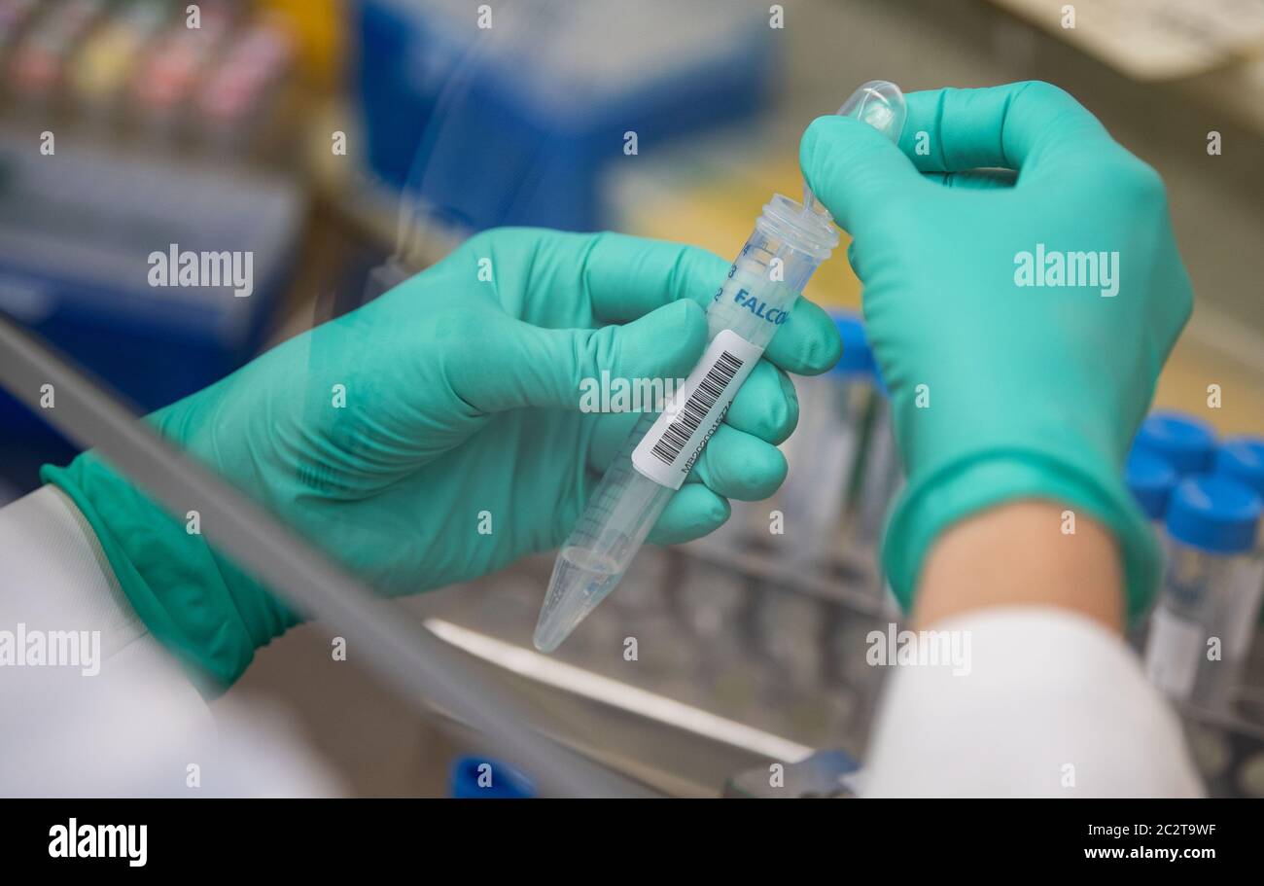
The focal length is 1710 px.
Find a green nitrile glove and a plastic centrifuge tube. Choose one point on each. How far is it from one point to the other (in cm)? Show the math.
Green nitrile glove: at (449, 426), depth ≈ 35.7 cm
Plastic centrifuge tube: at (702, 393), depth ≈ 32.7 cm
Gap across the image ≈ 5.2 cm
Depth gap = 35.7 − 32.7 = 3.0 cm
Distance = √(gap across the image² + depth gap²) = √(5.2² + 3.0²) = 6.0 cm
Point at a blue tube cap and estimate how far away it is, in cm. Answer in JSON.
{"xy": [1178, 442], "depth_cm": 40.8}
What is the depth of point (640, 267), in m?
0.36
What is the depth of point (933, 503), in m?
0.27
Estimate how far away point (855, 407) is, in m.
0.43
